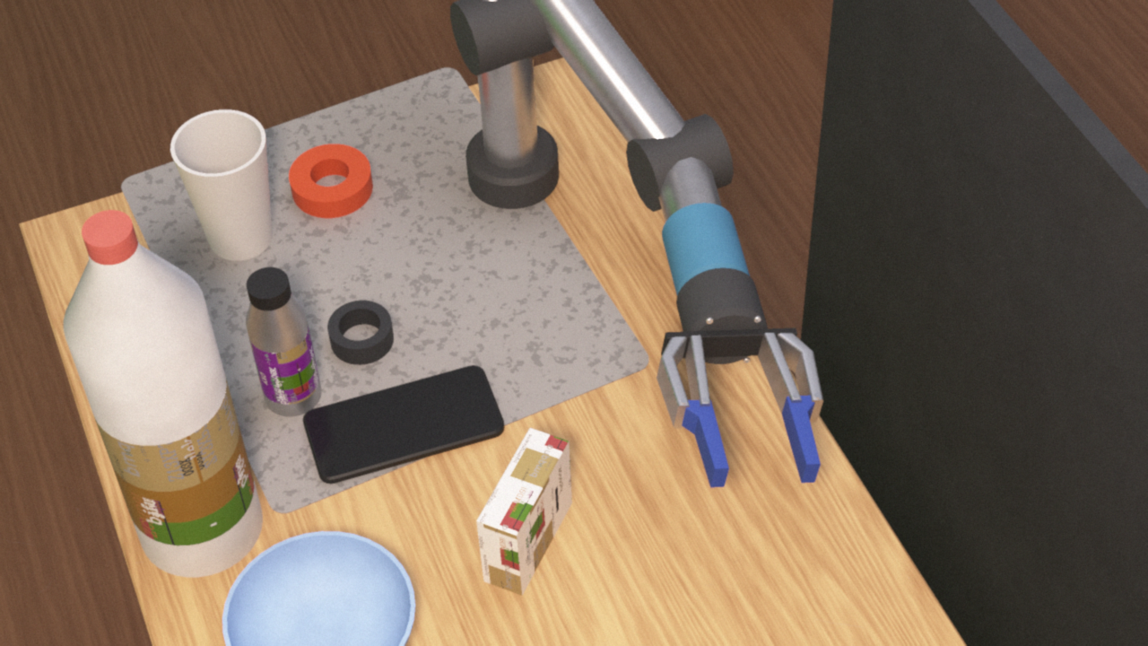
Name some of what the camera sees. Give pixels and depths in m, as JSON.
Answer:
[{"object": "cup", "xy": [233, 193], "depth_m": 1.455}, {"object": "bottle", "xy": [282, 344], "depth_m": 1.357}]

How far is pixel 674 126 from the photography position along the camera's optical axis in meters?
1.424

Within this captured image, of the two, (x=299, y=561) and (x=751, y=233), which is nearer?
(x=299, y=561)

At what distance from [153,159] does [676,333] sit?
158.6 centimetres

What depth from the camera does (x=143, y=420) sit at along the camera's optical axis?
1194mm

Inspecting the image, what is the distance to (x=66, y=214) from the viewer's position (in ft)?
5.130

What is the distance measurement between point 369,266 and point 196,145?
0.164 m

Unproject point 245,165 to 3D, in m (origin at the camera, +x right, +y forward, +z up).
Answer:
(-0.249, 1.441, 0.119)

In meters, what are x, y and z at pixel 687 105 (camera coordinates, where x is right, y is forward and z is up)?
(0.165, 2.759, 0.316)

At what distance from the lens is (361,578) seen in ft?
4.294

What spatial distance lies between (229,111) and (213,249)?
118 millimetres

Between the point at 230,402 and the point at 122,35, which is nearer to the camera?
the point at 230,402

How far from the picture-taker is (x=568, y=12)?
1.418 meters

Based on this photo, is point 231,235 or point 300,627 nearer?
point 300,627

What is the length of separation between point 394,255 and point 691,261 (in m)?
0.291

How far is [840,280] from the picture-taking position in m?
1.978

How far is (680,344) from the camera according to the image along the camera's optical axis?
129.6cm

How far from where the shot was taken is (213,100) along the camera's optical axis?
2796 mm
